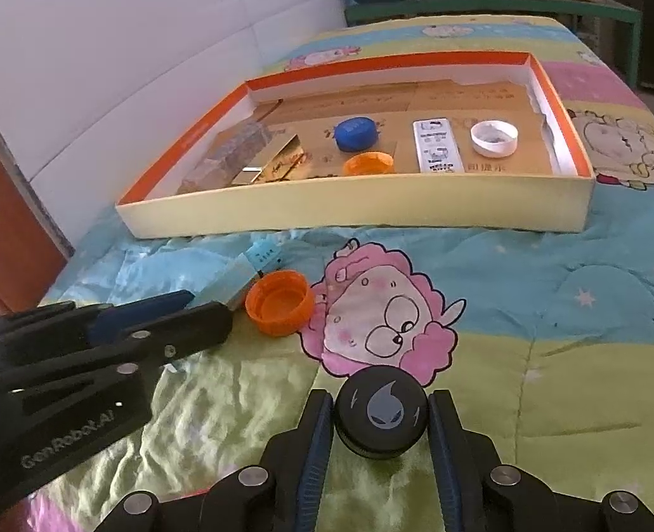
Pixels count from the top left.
straight-line distance the round black lid located at (x=381, y=413) to the surface at (x=179, y=482) ... 9.0 cm
straight-line distance the surface at (x=251, y=140) to the surface at (x=212, y=103) ... 25.8 cm
straight-line distance the surface at (x=281, y=392) to the surface at (x=617, y=449) ... 12.9 cm
straight-line distance the surface at (x=367, y=387) to the surface at (x=637, y=100) ... 37.1 cm
the round black lid located at (x=381, y=413) depth from viewpoint ... 11.0 cm
the surface at (x=179, y=482)-to-surface at (x=212, y=103) depth gap ... 36.1 cm
sensor-to-surface at (x=281, y=392) distance ... 15.0 cm
depth diff the surface at (x=637, y=100) - the surface at (x=367, y=387) ... 14.5 cm
